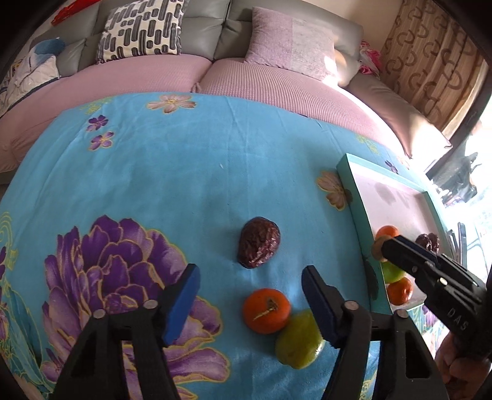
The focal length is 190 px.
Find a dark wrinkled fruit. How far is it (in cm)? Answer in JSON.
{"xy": [260, 234], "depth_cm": 15.1}
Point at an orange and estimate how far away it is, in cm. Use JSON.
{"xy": [267, 309], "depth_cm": 12.0}
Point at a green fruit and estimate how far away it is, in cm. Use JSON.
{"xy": [299, 342], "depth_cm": 10.9}
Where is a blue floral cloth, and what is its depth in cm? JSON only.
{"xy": [134, 188], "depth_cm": 17.1}
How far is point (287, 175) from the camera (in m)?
0.235
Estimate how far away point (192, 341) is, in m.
0.116
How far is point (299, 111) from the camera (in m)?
0.387
